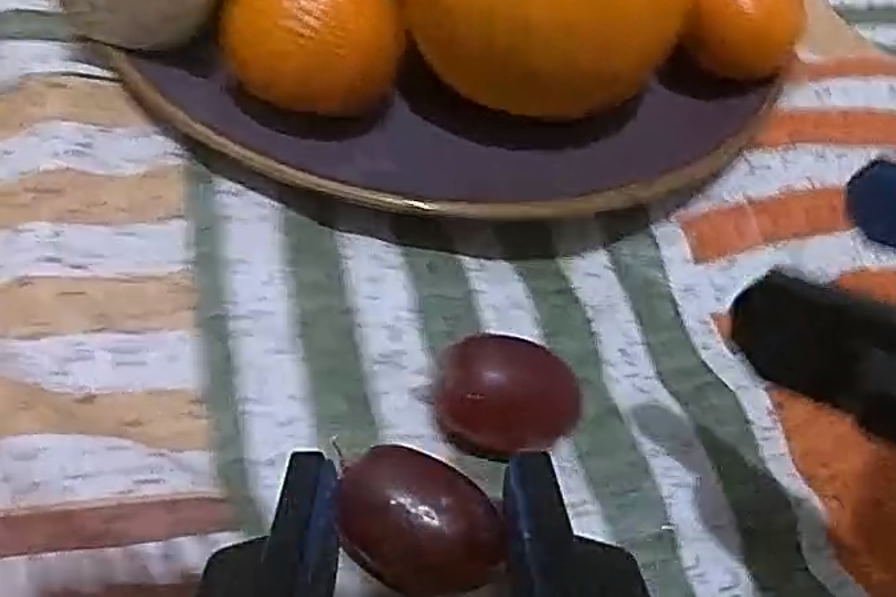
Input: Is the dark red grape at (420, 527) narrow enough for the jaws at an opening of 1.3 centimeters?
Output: No.
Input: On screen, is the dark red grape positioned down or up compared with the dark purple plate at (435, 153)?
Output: down
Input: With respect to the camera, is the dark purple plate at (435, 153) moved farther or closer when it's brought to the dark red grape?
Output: closer
